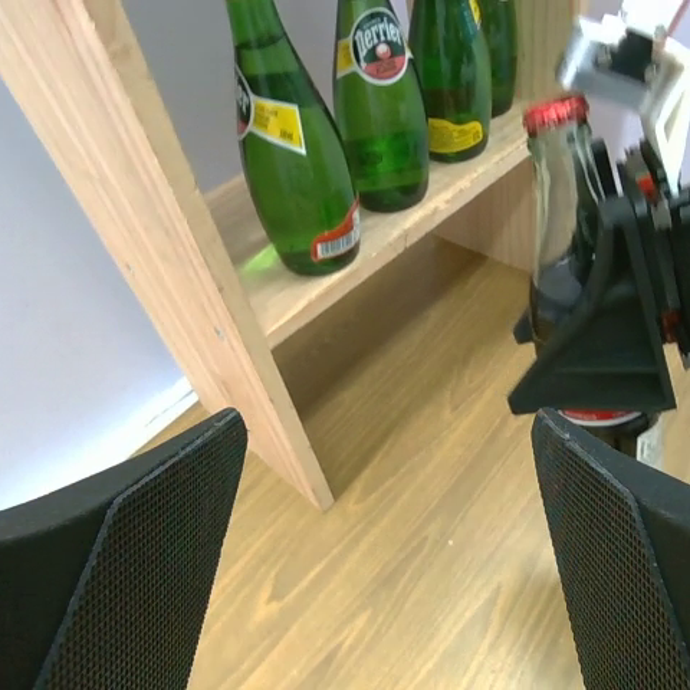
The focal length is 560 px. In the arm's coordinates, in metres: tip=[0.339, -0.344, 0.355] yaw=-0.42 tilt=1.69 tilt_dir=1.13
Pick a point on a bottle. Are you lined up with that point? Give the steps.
Bottle: at (295, 164)
Spot straight below the gripper: below the picture
Gap right in the picture: about -0.064 m
Gap up in the picture: about 0.223 m
Picture right, in the arm's axes = (cos(yaw), sin(yaw)) = (cos(-0.42), sin(-0.42)) = (0.913, -0.408)
Picture up, in the arm's axes = (-sin(yaw), cos(yaw)) = (0.408, 0.913)
Move = gap right * picture right + gap up * picture up = -0.064 * (0.913, -0.408) + 0.223 * (0.408, 0.913) = (0.033, 0.230) m
New position = tip + move = (0.339, -0.344) + (0.033, 0.230) = (0.372, -0.114) m
Distance to move = sqrt(0.033^2 + 0.230^2) = 0.232 m
Lined up (within 0.02 m)? 0.232 >= 0.02, so no
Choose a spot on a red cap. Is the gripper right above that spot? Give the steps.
Red cap: at (569, 108)
Spot straight below the gripper: below the picture
Gap right in the picture: about 0.077 m
Gap up in the picture: about 0.142 m
Picture right, in the arm's axes = (cos(yaw), sin(yaw)) = (cos(-0.42), sin(-0.42)) = (0.913, -0.408)
Picture up, in the arm's axes = (-sin(yaw), cos(yaw)) = (0.408, 0.913)
Move = gap right * picture right + gap up * picture up = 0.077 * (0.913, -0.408) + 0.142 * (0.408, 0.913) = (0.128, 0.098) m
New position = tip + move = (0.339, -0.344) + (0.128, 0.098) = (0.467, -0.246) m
Distance to move = sqrt(0.128^2 + 0.098^2) = 0.161 m
Lined up (within 0.02 m)? 0.161 >= 0.02, so no
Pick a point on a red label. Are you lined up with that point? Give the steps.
Red label: at (339, 240)
Spot straight below the gripper: below the picture
Gap right in the picture: about -0.051 m
Gap up in the picture: about 0.231 m
Picture right, in the arm's axes = (cos(yaw), sin(yaw)) = (cos(-0.42), sin(-0.42)) = (0.913, -0.408)
Picture up, in the arm's axes = (-sin(yaw), cos(yaw)) = (0.408, 0.913)
Move = gap right * picture right + gap up * picture up = -0.051 * (0.913, -0.408) + 0.231 * (0.408, 0.913) = (0.048, 0.232) m
New position = tip + move = (0.339, -0.344) + (0.048, 0.232) = (0.387, -0.112) m
Distance to move = sqrt(0.048^2 + 0.232^2) = 0.237 m
Lined up (within 0.02 m)? 0.237 >= 0.02, so no
